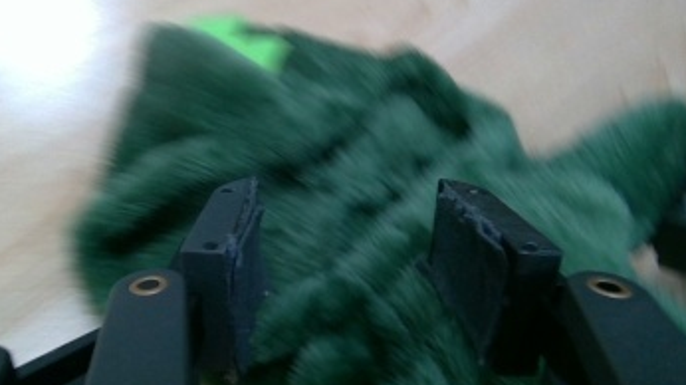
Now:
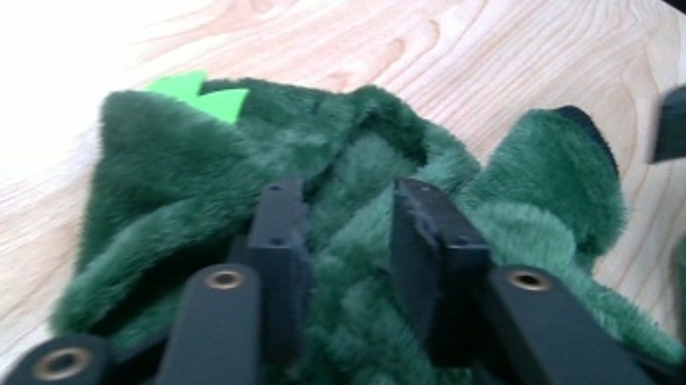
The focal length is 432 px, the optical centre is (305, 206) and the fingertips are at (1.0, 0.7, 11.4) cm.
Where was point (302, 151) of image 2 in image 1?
[332, 106]
